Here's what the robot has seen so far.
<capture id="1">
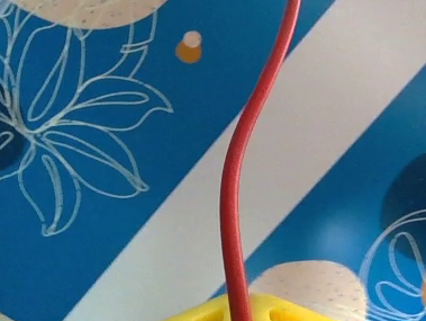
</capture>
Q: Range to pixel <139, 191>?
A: Approx. 51.3 cm.
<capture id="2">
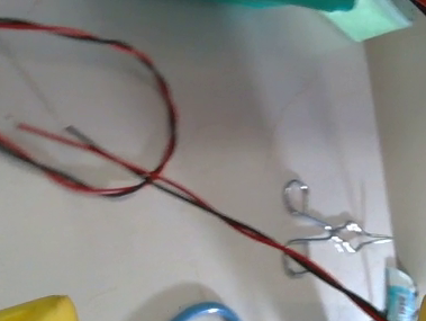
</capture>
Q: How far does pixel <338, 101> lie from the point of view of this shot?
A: Approx. 61.2 cm.
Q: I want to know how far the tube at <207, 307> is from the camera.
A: Approx. 37.3 cm.
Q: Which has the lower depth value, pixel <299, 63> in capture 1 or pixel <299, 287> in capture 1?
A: Pixel <299, 63> in capture 1.
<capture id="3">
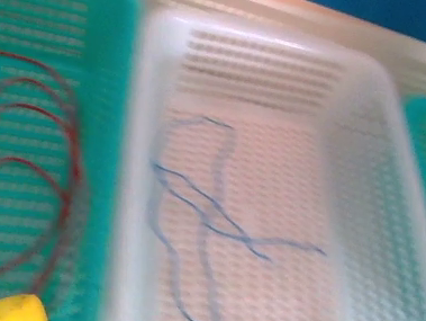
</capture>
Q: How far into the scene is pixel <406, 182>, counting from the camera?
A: Approx. 40.6 cm.
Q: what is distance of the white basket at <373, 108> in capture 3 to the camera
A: Approx. 45.7 cm.
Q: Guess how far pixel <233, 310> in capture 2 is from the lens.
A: Approx. 40.4 cm.
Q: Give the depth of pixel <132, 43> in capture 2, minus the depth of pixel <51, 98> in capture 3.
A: -8.3 cm.
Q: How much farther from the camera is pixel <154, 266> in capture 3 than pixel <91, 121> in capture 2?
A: 6.8 cm.
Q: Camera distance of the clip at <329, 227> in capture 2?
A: Approx. 54.7 cm.
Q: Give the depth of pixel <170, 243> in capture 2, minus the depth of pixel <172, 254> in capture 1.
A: -17.7 cm.
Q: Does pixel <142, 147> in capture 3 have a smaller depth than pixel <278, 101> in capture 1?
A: Yes.
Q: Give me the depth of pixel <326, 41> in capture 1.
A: Approx. 46.5 cm.
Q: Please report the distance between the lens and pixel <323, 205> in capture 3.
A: Approx. 47.9 cm.
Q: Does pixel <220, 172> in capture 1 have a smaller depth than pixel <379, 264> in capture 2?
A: Yes.
